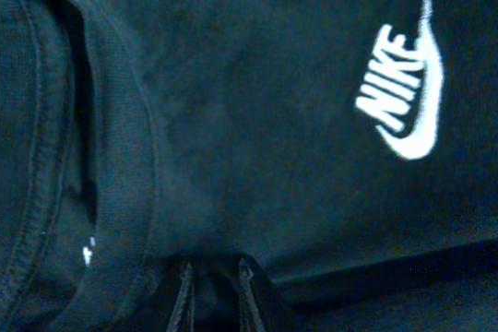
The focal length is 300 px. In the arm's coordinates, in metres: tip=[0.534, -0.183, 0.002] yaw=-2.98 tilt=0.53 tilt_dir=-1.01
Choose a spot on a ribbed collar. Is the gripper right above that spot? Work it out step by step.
Ribbed collar: pixel (121, 184)
Going straight down, the gripper lands at: (224, 260)
Offset right in the image ≈ -0.038 m
Offset up in the image ≈ 0.027 m
Image right, in the arm's axes = (cos(yaw), sin(yaw)) = (cos(-2.98), sin(-2.98)) = (-0.987, -0.161)
Image up, in the arm's axes = (-sin(yaw), cos(yaw)) = (0.161, -0.987)
Move = offset right · image right + offset up · image up = -0.038 · (-0.987, -0.161) + 0.027 · (0.161, -0.987) = (0.042, -0.021) m
Target = tip + move = (0.534, -0.183) + (0.042, -0.021) = (0.576, -0.204) m
Length of the move = √(0.042² + (-0.021)²) = 0.047 m
Lined up (within 0.02 m)? 0.047 ≥ 0.02, so no
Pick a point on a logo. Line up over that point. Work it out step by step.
Logo: pixel (402, 92)
Going straight down, the gripper lands at: (224, 260)
Offset right in the image ≈ 0.061 m
Offset up in the image ≈ 0.060 m
Image right, in the arm's axes = (cos(yaw), sin(yaw)) = (cos(-2.98), sin(-2.98)) = (-0.987, -0.161)
Image up, in the arm's axes = (-sin(yaw), cos(yaw)) = (0.161, -0.987)
Move = offset right · image right + offset up · image up = 0.061 · (-0.987, -0.161) + 0.060 · (0.161, -0.987) = (-0.051, -0.069) m
Target = tip + move = (0.534, -0.183) + (-0.051, -0.069) = (0.483, -0.252) m
Length of the move = √((-0.051)² + (-0.069)²) = 0.086 m
Lined up before moving (within 0.02 m)? 0.086 ≥ 0.02, so no
